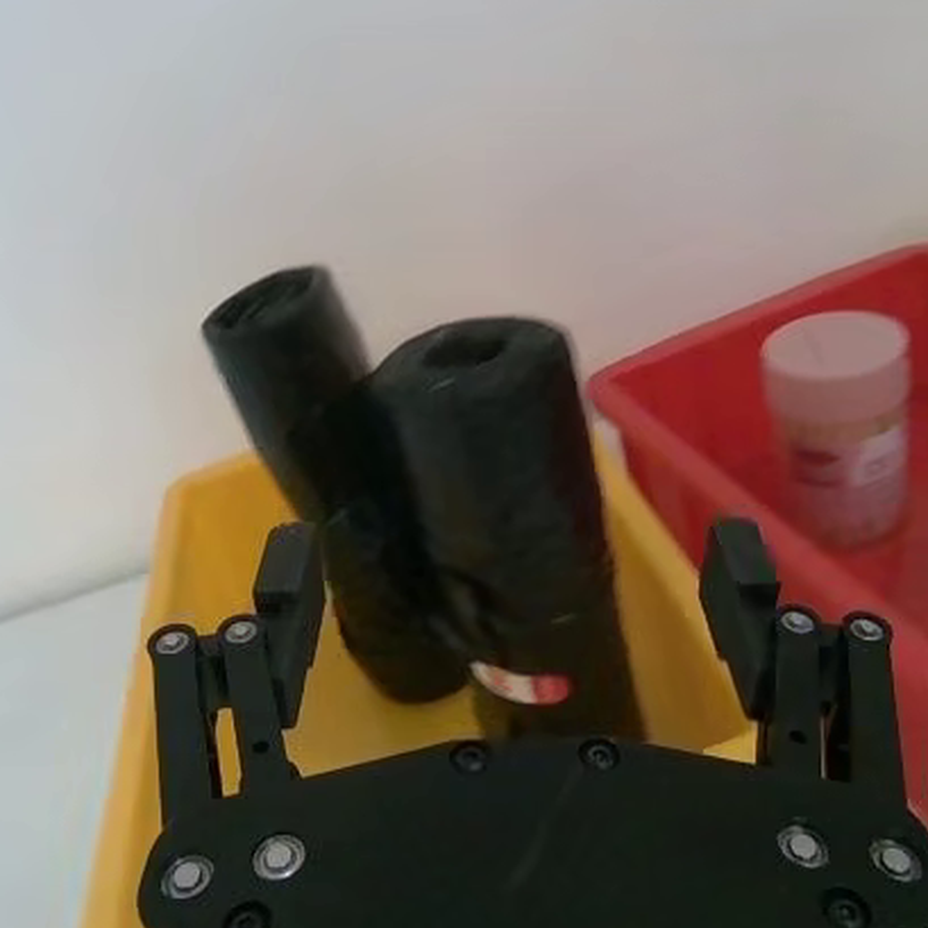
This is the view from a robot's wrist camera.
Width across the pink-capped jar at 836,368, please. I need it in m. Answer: 0.051 metres
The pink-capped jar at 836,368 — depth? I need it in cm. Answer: 32.8 centimetres
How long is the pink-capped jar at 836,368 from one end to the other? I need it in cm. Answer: 9.5 centimetres
